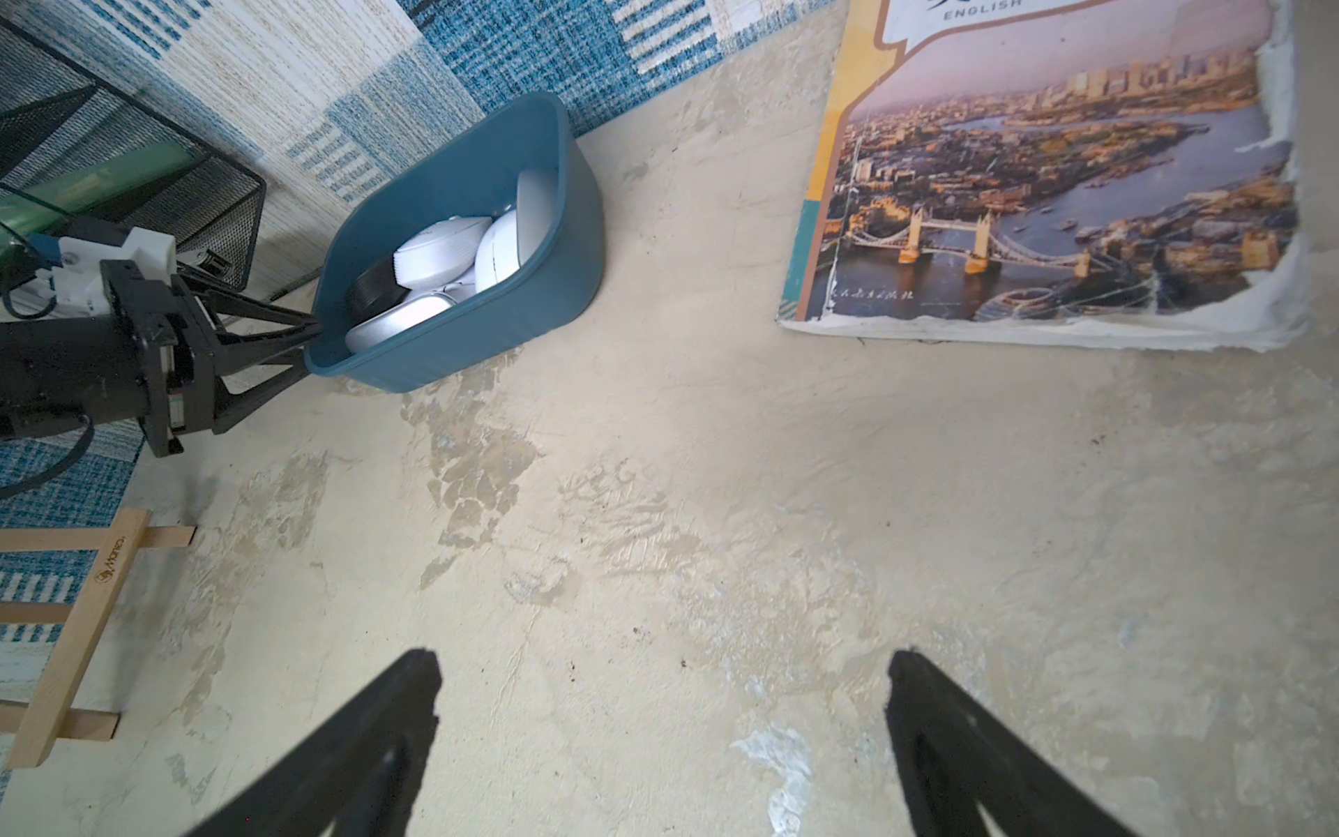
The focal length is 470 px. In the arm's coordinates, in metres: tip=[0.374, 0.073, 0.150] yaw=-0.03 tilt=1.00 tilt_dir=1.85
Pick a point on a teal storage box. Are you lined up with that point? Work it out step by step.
Teal storage box: pixel (507, 319)
Where the gripper would land if lowered straight down: (797, 678)
Gap right in the picture ≈ -0.165 m
Gap up in the picture ≈ 0.202 m
Picture right, in the arm's axes = (cos(yaw), sin(yaw)) = (cos(-0.03), sin(-0.03)) = (1.000, -0.030)
Picture up, in the arm's axes = (-sin(yaw), cos(yaw)) = (0.030, 1.000)
Move = gap right × picture right + gap up × picture up = -0.165 × (1.000, -0.030) + 0.202 × (0.030, 1.000) = (-0.159, 0.207) m
New position = tip + move = (0.374, 0.073) + (-0.159, 0.207) = (0.215, 0.280) m
Distance to move = √((-0.159)² + 0.207²) = 0.261 m
Lined up (within 0.02 m)? 0.261 ≥ 0.02, so no
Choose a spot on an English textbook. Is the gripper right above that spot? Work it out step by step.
English textbook: pixel (1050, 181)
Where the gripper would land if lowered straight down: (797, 678)
Gap right in the picture ≈ 0.141 m
Gap up in the picture ≈ 0.189 m
Picture right, in the arm's axes = (cos(yaw), sin(yaw)) = (cos(-0.03), sin(-0.03)) = (1.000, -0.030)
Picture up, in the arm's axes = (-sin(yaw), cos(yaw)) = (0.030, 1.000)
Move = gap right × picture right + gap up × picture up = 0.141 × (1.000, -0.030) + 0.189 × (0.030, 1.000) = (0.147, 0.185) m
New position = tip + move = (0.374, 0.073) + (0.147, 0.185) = (0.521, 0.258) m
Distance to move = √(0.147² + 0.185²) = 0.236 m
Lined up (within 0.02 m)? 0.236 ≥ 0.02, so no
